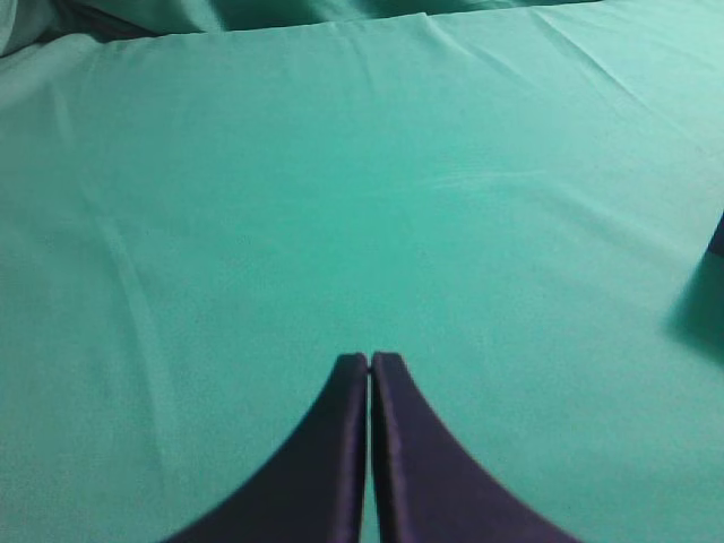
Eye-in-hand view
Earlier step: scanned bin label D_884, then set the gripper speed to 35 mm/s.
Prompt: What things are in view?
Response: A green cloth-covered surface, dark gripper fingers at the bottom, a dark object at the right edge, and something dark at the top left.

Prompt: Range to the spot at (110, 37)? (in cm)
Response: about 59.5 centimetres

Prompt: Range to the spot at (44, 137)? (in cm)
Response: about 44.0 centimetres

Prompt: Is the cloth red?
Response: No, it's green.

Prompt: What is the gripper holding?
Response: Nothing

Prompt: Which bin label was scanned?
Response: The scanned bin label was D_884.

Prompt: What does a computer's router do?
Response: Directs data between networks

